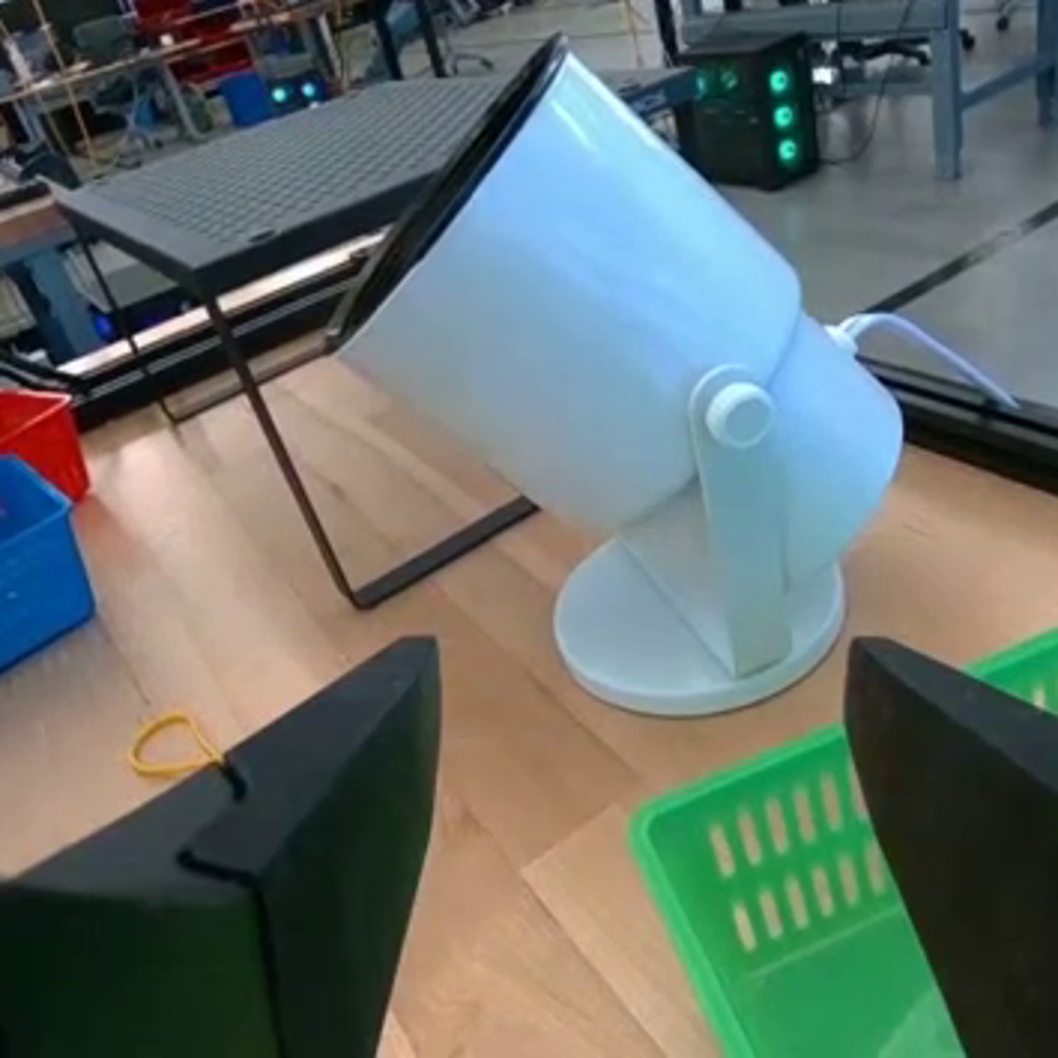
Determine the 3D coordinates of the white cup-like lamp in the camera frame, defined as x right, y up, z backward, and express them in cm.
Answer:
0.2, 5.0, -23.5
